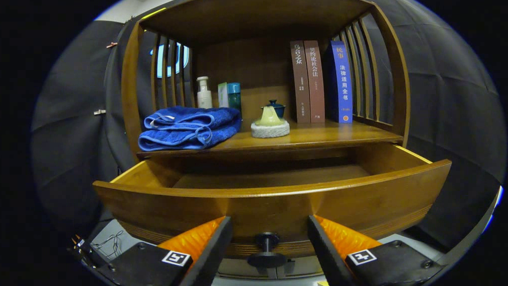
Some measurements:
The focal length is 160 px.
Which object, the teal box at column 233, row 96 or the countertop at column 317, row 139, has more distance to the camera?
The teal box
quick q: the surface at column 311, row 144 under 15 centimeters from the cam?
No
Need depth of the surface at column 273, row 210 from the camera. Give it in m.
Approx. 0.125 meters
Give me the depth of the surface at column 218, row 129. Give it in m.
Approx. 0.300 meters
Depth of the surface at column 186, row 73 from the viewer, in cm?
Approx. 51.9 centimeters
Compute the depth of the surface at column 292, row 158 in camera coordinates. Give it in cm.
Approx. 44.5 centimeters
